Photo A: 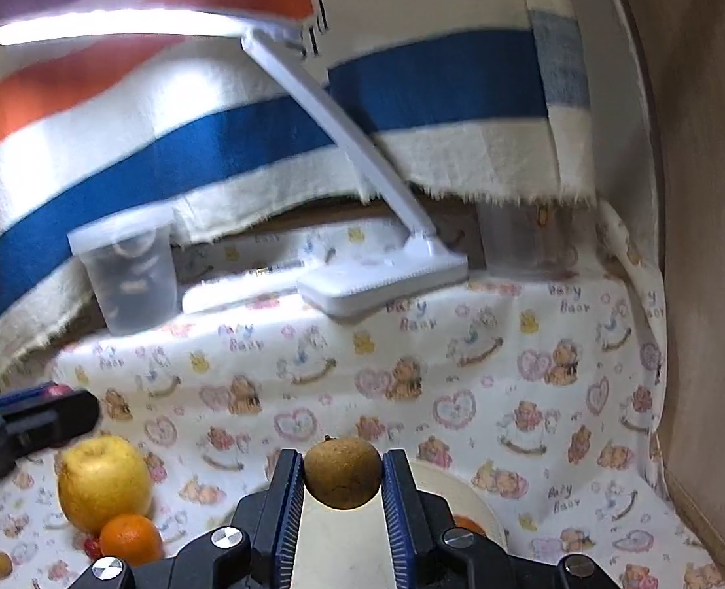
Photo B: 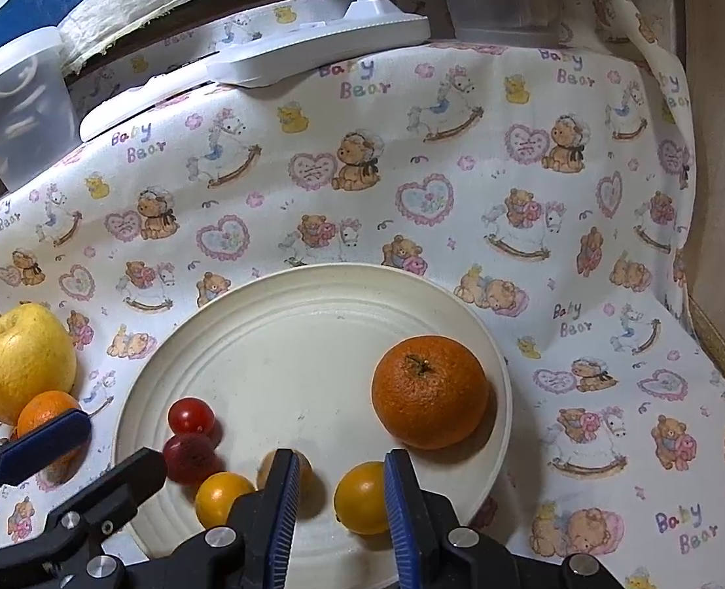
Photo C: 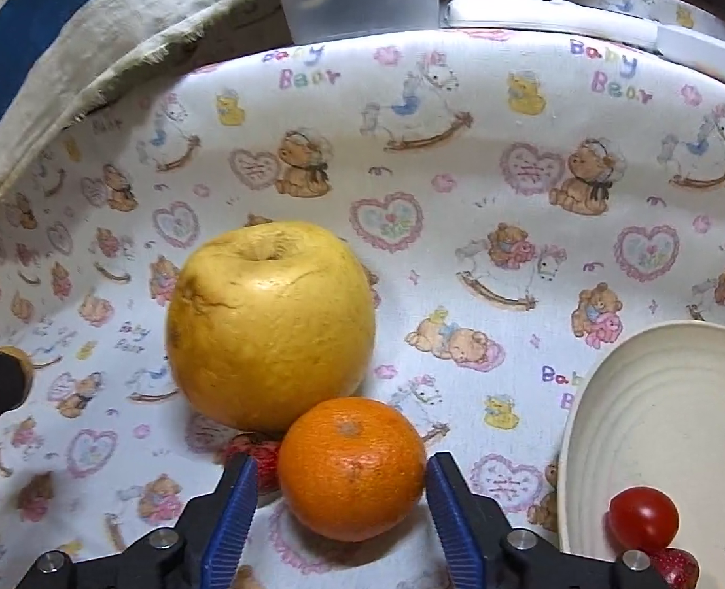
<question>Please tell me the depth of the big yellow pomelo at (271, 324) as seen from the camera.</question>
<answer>I'd say 12.8cm.</answer>
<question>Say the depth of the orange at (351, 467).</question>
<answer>Roughly 10.7cm from the viewpoint.</answer>
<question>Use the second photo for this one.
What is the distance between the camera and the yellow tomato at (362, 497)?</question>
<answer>The depth is 13.0cm.</answer>
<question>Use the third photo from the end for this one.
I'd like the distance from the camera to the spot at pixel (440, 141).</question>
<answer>Maybe 25.8cm.</answer>
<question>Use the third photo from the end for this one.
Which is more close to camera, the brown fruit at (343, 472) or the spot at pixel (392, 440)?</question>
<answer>Going with the brown fruit at (343, 472).</answer>
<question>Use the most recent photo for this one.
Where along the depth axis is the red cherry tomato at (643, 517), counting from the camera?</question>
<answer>Looks like 9.2cm.</answer>
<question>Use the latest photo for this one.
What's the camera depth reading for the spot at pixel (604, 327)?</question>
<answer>I'd estimate 18.2cm.</answer>
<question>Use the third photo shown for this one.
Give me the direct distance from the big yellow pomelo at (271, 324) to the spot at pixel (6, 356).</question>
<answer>The distance is about 9.4cm.</answer>
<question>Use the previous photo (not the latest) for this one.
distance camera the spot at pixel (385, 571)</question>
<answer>Somewhere near 11.8cm.</answer>
